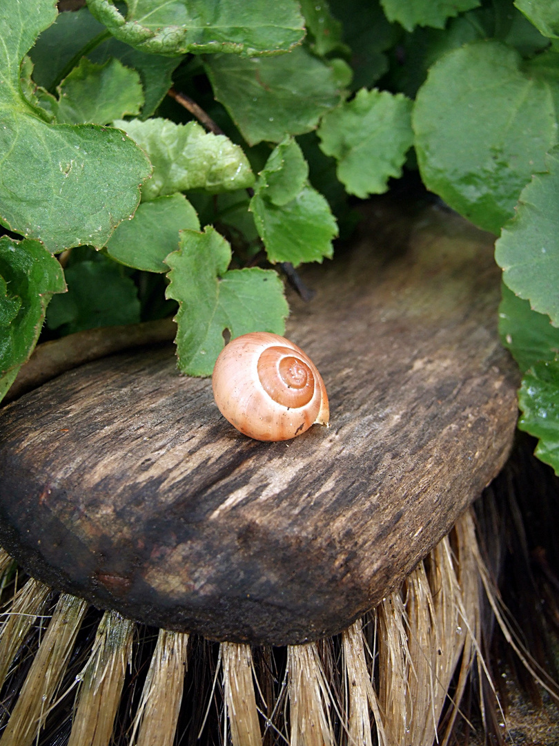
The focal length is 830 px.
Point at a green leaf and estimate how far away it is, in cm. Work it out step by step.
Pixel: (99, 50)
Opposite edges: (38, 39), (171, 79)
Span in the image = √((171 - 38)² + (79 - 39)²) = 139 px
True span ≈ 3.0 cm
Depth = focal length · true span / span in the image = 830 · 3.0 / 139 = 17.9 cm
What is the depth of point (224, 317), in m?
0.169
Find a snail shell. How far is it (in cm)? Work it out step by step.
Pixel: (269, 387)
Opposite edges: (220, 354), (326, 425)
Span in the image = √((326 - 220)² + (425 - 354)²) = 128 px
True span ≈ 2.3 cm
Depth = focal length · true span / span in the image = 830 · 2.3 / 128 = 14.9 cm
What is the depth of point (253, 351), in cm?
15.2
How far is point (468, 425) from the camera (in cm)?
16.8
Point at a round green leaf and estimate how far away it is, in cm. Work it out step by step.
Pixel: (272, 92)
Opposite edges: (212, 86), (338, 97)
Span in the image = √((338 - 212)² + (97 - 86)²) = 126 px
True span ≈ 2.9 cm
Depth = focal length · true span / span in the image = 830 · 2.9 / 126 = 19.1 cm
